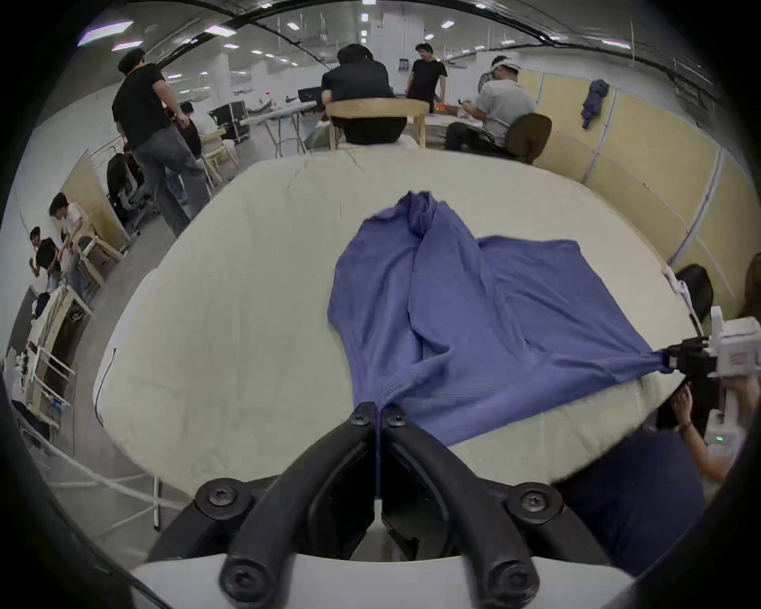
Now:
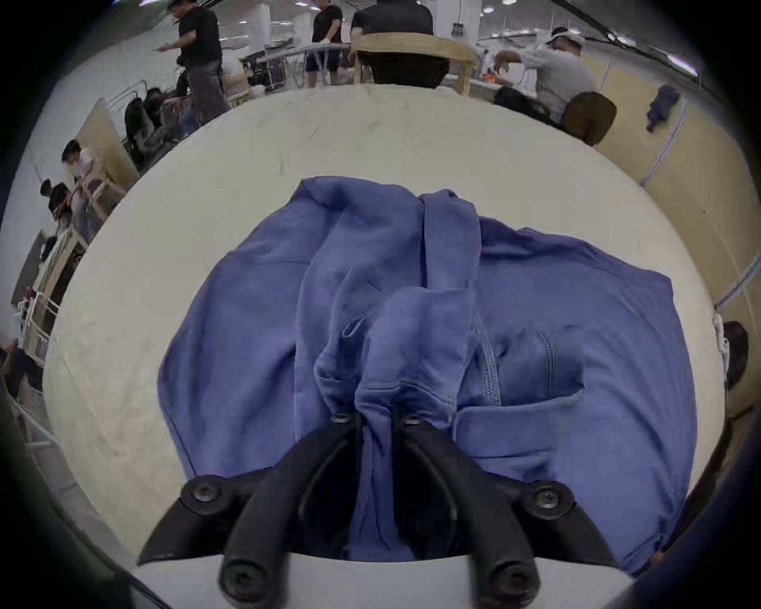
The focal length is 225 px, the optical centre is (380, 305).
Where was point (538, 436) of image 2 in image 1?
[492, 328]
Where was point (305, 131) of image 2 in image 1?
[336, 206]
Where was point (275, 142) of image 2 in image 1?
[320, 215]
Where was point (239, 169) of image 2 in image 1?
[308, 235]
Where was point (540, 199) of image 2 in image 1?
[481, 233]
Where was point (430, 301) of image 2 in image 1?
[439, 287]
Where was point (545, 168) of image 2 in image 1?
[485, 208]
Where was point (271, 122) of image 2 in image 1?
[300, 195]
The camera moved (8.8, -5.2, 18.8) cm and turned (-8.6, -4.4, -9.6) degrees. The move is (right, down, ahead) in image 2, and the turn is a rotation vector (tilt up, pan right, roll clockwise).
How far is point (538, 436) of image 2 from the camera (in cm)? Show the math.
In image 1: (492, 328)
Lens distortion: too large to triangulate
Estimated depth ≈ 8.5 cm
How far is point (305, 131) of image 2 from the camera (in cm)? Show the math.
In image 1: (336, 206)
Lens distortion: too large to triangulate
Estimated depth ≈ 24.9 cm
